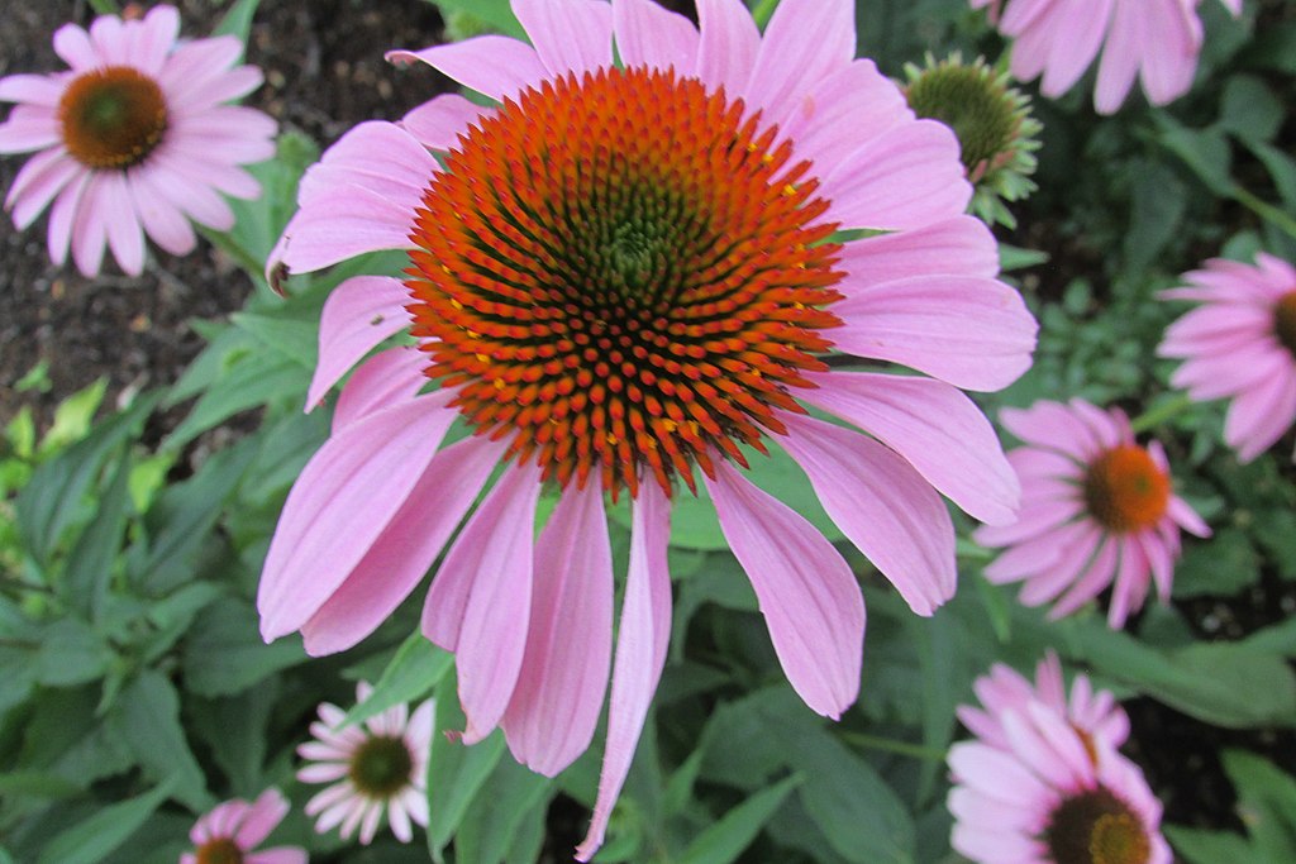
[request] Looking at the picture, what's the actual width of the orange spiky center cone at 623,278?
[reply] roughly 4.0 cm
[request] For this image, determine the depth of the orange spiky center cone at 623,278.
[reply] roughly 11.8 cm
